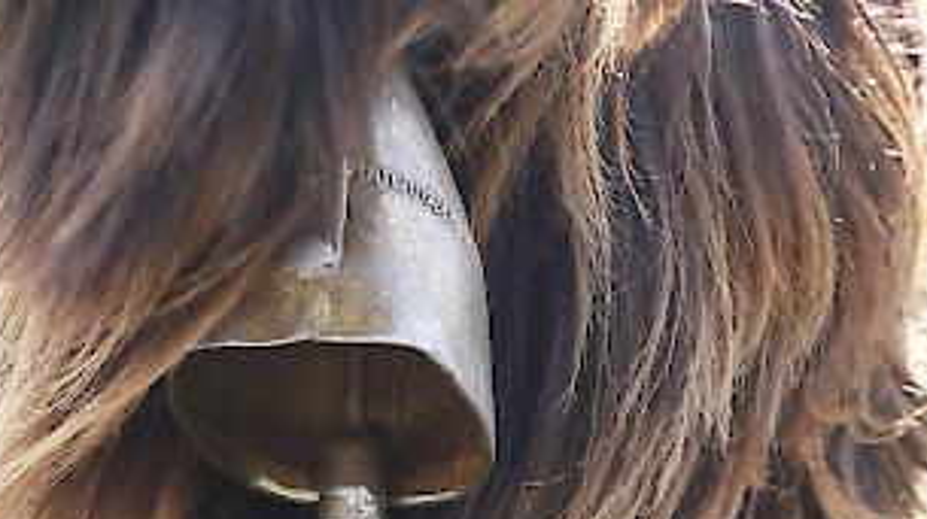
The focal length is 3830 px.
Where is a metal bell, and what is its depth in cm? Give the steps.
Pixel: (357, 344)
Edges: (302, 502), (430, 119)
Size in the image = sqrt((430 - 302)^2 + (502 - 119)^2) = 404 px
Actual size ≈ 11.5 cm
Depth = focal length * actual size / size in the image = 3830 * 11.5 / 404 = 109.0 cm
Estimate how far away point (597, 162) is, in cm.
113.2
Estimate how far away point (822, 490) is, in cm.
120.0
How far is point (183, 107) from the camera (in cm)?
105.9
